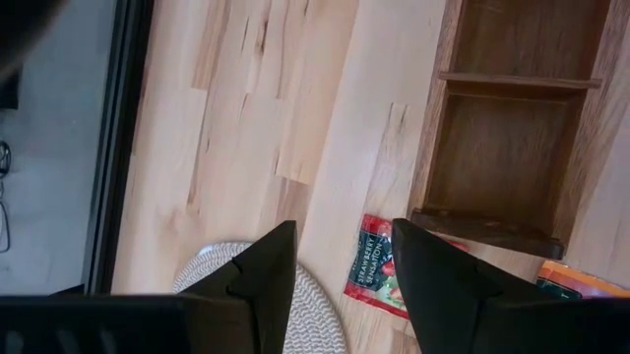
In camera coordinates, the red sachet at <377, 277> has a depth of 0.238 m.
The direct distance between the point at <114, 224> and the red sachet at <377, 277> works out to 0.304 m.
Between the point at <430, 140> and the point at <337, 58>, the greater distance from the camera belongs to the point at <337, 58>.
